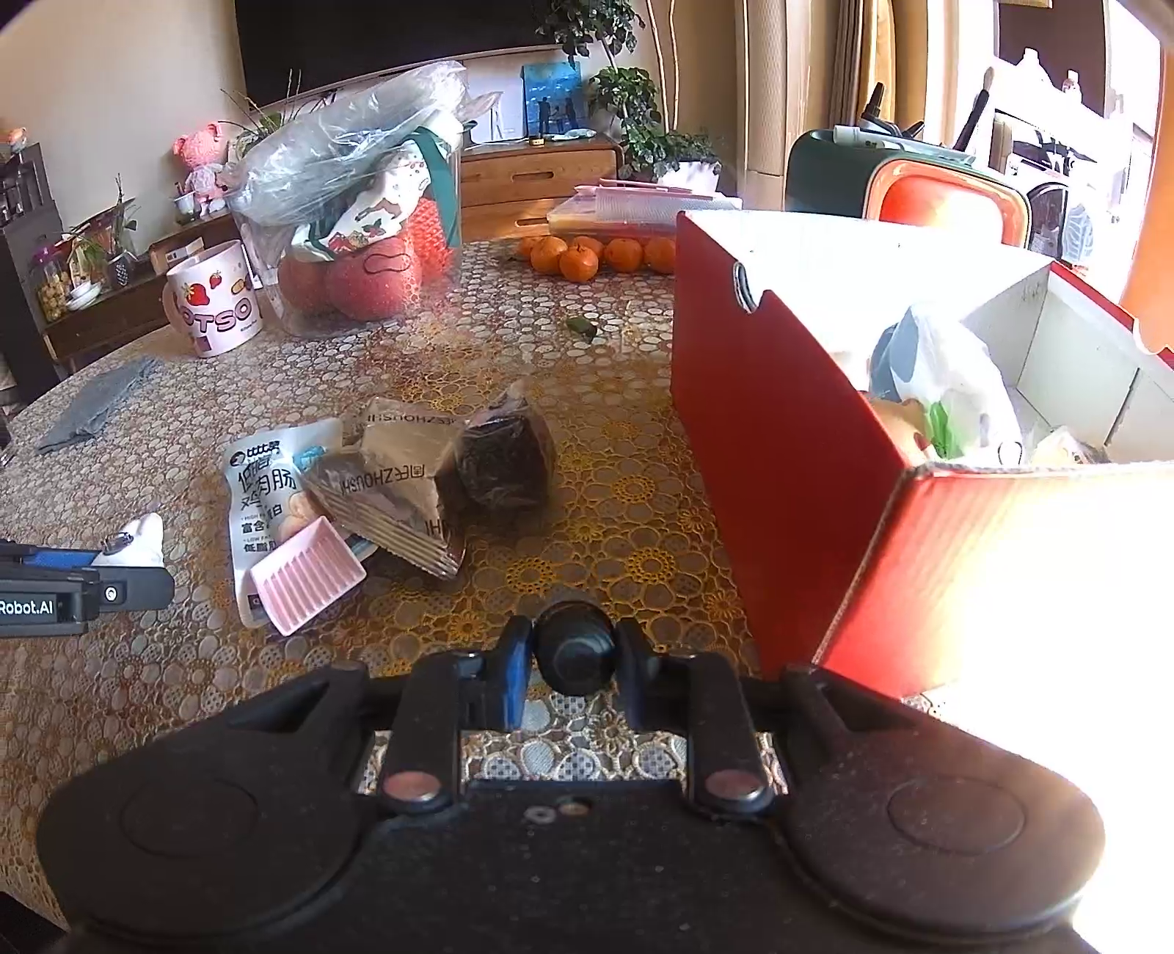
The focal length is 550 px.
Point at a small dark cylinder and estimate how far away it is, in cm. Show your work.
Pixel: (574, 650)
Opposite edges: (568, 602), (580, 696)
Size in pixels = sqrt((580 - 568)^2 + (696 - 602)^2) = 95 px
Actual size ≈ 2.2 cm
Distance from the camera = focal length * actual size / size in pixels = 550 * 2.2 / 95 = 12.7 cm
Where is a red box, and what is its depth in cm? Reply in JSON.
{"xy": [793, 441], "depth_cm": 14.6}
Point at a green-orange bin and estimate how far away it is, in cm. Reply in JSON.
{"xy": [903, 184], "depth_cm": 29.7}
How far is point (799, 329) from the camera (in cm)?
13.6
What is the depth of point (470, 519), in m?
0.237
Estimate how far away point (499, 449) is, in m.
0.229
